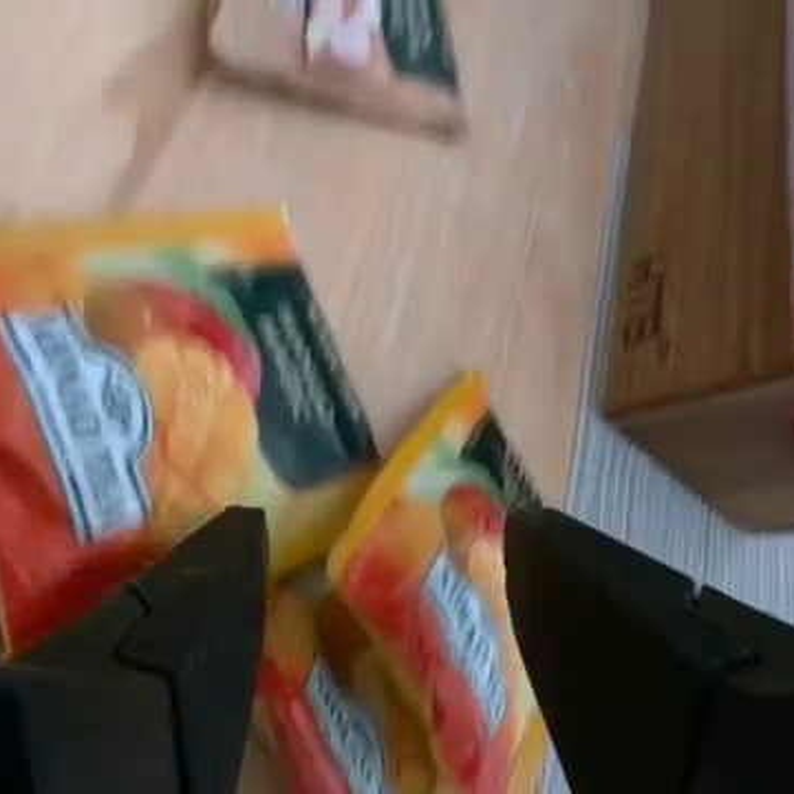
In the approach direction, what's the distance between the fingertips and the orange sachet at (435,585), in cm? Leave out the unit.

1.4

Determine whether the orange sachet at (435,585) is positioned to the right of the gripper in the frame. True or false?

True

